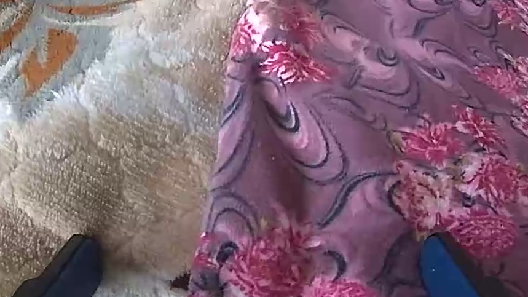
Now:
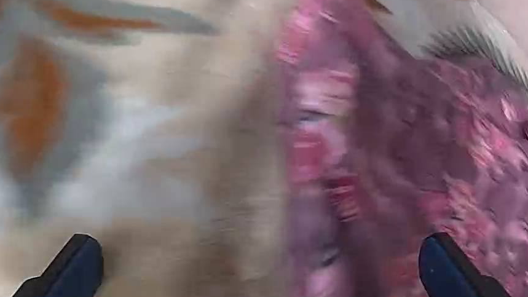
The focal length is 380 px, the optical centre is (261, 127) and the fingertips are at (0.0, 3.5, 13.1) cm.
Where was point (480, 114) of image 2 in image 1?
out of view
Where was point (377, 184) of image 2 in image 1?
[411, 61]
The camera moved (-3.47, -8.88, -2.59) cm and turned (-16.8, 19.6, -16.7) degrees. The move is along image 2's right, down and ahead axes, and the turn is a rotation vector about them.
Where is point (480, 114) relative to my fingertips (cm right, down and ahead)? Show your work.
Match in image 1: out of view, so can't triangulate
Depth ≈ 24.2 cm
Right of the camera ≈ 15.8 cm
Down from the camera ≈ -1.0 cm
From the fingertips = (right, down, depth) − fingertips = (15.8, -1.0, 24.2) − (0.0, 3.5, 13.1) = (15.8, -4.5, 11.1) cm
Would closing now pinch that exact spot? no
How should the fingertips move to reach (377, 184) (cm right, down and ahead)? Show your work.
Match in image 1: (411, 61)
Lens distortion: significant, but it mostly cancels in the depth
Corrected for the turn = (411, 61) rotated by (16.8, -19.6, 16.7) degrees = (309, -23)
Parallax in y = -23 − 184 = -207 px
Pixels from centre = -23 − 127 = -150 px
Depth = (focal length × move down − pixels from centre × move ahead) / parallax = (380 × (-8.88) − (-150) × (-2.59)) / (-207) = (-3374.4 − 388.5) / (-207) = -3762.9 / (-207) = 18.2 cm
Right of the camera ≈ 5.8 cm
Down from the camera ≈ 2.9 cm
From the fingertips = (right, down, depth) − fingertips = (5.8, 2.9, 18.2) − (0.0, 3.5, 13.1) = (5.8, -0.6, 5.1) cm
Would closing now pinch that exact spot? no
